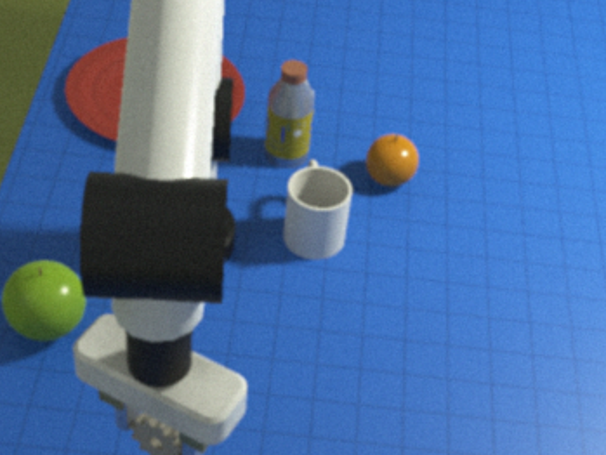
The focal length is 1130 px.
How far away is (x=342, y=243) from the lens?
131.9cm

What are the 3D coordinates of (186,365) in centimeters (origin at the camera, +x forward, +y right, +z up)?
(84.7, -8.8, -10.4)

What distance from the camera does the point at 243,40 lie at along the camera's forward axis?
1.59 meters

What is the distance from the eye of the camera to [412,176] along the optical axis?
1.38 m

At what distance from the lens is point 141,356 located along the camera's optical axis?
824 mm

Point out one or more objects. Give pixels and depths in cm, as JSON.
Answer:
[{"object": "gear", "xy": [157, 440], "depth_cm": 93.9}, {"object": "mug", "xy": [316, 224], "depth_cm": 126.4}, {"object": "bottle", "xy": [289, 117], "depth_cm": 135.2}]

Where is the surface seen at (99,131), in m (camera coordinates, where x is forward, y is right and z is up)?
(1.407, -0.249, 0.117)

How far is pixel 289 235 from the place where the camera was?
1.30 meters

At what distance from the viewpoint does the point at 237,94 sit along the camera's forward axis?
4.862ft

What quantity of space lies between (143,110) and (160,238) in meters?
0.11

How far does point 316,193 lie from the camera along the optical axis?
4.342 ft

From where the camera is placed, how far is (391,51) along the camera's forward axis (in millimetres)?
1601
